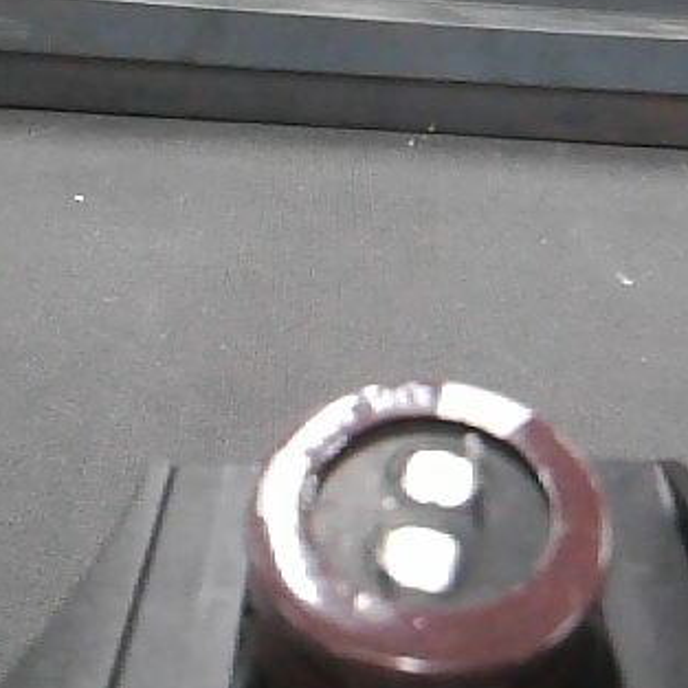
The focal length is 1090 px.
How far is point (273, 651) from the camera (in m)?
0.084
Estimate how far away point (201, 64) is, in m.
0.708
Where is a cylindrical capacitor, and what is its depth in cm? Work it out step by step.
Location: (429, 528)
Edges: (251, 595), (598, 595)
Size in the image = 598 - 251 = 347 px
Physical size ~ 2.7 cm
Depth = focal length * physical size / size in the image = 1090 * 2.7 / 347 = 8.5 cm
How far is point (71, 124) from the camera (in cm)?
72.9
